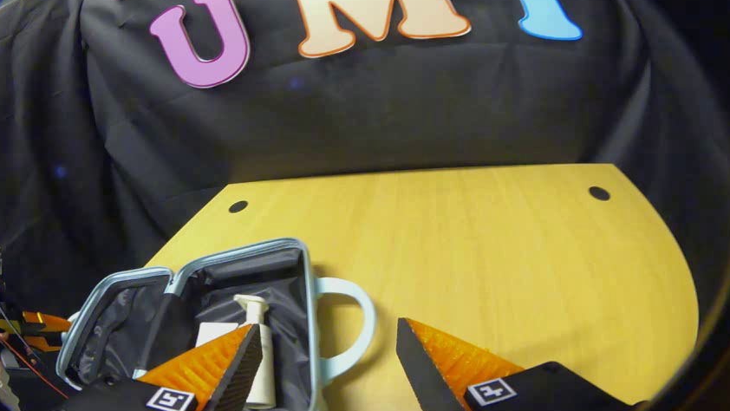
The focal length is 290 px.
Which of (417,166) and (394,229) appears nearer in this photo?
(394,229)

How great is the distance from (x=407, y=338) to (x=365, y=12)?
2.123 feet

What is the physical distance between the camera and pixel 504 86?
20.93 inches

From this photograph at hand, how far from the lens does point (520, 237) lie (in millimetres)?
444

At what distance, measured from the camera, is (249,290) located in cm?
40.3

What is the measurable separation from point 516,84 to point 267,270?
2.241ft

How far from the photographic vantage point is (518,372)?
7.4 cm

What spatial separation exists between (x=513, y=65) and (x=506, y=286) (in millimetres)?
530

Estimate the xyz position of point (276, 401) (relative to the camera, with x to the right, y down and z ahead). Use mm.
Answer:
(-94, 263, 237)

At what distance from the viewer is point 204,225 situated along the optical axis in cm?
64.1

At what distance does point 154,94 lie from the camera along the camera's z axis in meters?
0.599

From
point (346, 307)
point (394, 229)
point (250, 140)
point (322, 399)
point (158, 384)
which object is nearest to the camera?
point (158, 384)

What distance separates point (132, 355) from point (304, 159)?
64.0 cm

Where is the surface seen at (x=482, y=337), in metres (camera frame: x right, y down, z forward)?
(0.158, 0.189, 0.298)

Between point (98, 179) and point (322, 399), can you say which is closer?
point (322, 399)

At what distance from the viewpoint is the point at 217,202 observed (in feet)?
2.436

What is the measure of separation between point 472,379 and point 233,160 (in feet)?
2.645

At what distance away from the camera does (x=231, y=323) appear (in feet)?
1.109

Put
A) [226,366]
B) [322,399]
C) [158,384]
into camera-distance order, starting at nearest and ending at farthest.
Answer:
1. [158,384]
2. [226,366]
3. [322,399]

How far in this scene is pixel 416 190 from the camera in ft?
2.070

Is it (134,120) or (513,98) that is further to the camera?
(134,120)

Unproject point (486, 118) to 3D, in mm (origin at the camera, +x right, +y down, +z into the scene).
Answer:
(296, -232, 589)

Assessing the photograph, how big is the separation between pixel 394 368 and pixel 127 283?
497 millimetres
